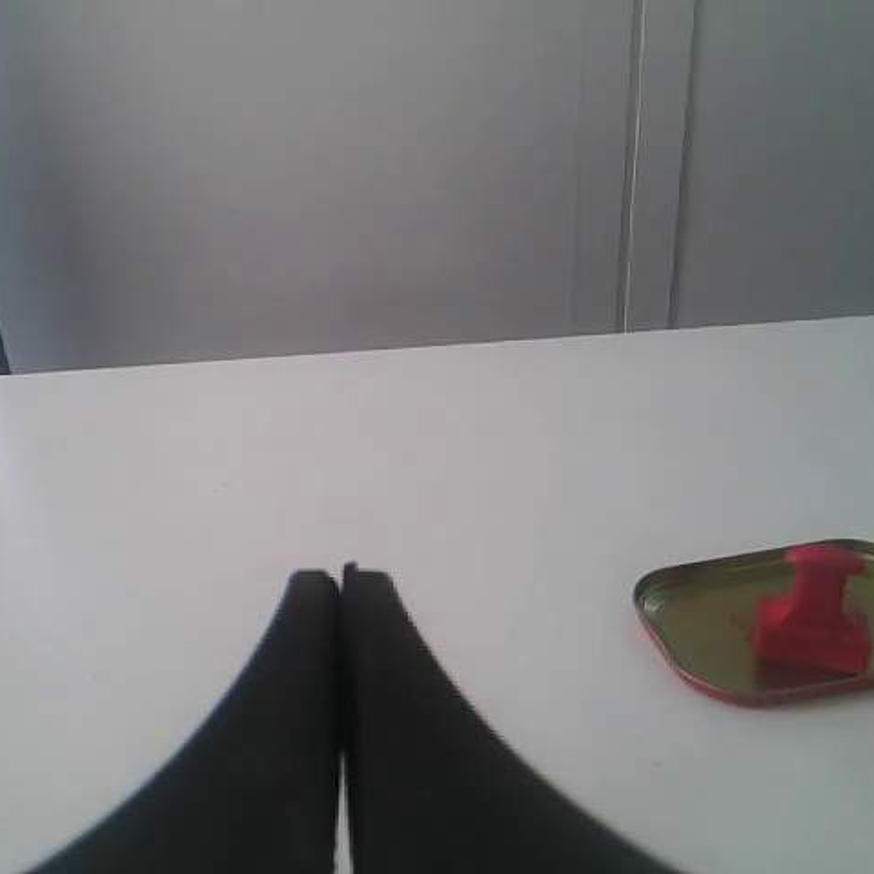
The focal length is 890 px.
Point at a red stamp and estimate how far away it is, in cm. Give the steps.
Location: (813, 614)
Edge pixels: (811, 671), (818, 544)
Span in the image = √((818 − 811)² + (671 − 544)²) = 127 px
Physical span ≈ 5.5 cm
Distance = focal length × physical span ÷ span in the image = 890 × 5.5 ÷ 127 = 38.5 cm
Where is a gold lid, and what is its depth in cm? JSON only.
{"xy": [694, 629], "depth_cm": 39.8}
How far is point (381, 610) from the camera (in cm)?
10.4
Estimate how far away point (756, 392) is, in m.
0.63
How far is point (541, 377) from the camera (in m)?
0.69
